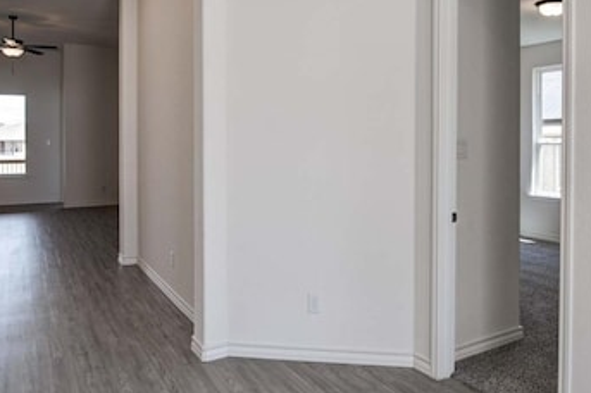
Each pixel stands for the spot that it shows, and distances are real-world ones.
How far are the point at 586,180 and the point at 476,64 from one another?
1.38 metres

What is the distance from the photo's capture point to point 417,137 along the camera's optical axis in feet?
9.94

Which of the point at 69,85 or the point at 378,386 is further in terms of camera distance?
the point at 69,85

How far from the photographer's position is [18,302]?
4.77m

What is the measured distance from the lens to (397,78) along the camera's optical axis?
3033 millimetres

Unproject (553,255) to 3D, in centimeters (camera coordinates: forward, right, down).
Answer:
(629, 310, 71)

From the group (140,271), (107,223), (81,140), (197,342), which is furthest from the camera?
(81,140)

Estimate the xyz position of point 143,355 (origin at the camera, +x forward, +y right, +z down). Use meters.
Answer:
(3.56, -0.91, 0.96)

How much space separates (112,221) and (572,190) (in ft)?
26.6

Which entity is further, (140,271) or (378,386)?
(140,271)

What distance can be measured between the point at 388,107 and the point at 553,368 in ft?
5.84

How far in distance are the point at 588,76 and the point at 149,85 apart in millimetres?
4206

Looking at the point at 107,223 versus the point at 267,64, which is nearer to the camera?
the point at 267,64

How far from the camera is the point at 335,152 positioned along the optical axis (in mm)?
3191

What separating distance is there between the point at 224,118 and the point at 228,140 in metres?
0.14

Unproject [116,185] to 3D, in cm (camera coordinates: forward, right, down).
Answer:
(1119, -348, -27)

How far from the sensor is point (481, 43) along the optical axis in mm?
3246

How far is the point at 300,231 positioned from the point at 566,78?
1.75m

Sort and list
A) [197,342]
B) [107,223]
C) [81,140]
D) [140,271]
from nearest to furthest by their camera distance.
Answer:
[197,342]
[140,271]
[107,223]
[81,140]

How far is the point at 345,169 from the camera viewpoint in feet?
10.5

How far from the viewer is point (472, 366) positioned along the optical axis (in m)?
3.20

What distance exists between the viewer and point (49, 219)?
941 centimetres

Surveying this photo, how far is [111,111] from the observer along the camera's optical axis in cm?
1093
